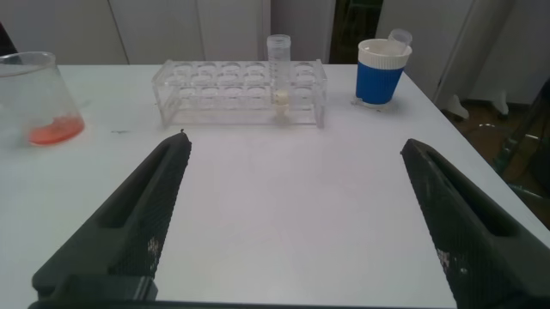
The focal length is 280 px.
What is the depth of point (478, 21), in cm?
136.0
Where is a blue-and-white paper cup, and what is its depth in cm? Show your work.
Position in the image: (381, 67)
Edge pixels: (367, 105), (387, 41)
Span in pixels = sqrt((387 - 367)^2 + (105 - 41)^2) = 67 px
Physical span ≈ 10.6 cm
Distance from the camera = focal length * physical span / span in pixels = 280 * 10.6 / 67 = 44.3 cm
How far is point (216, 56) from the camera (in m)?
1.295
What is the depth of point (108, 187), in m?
0.320
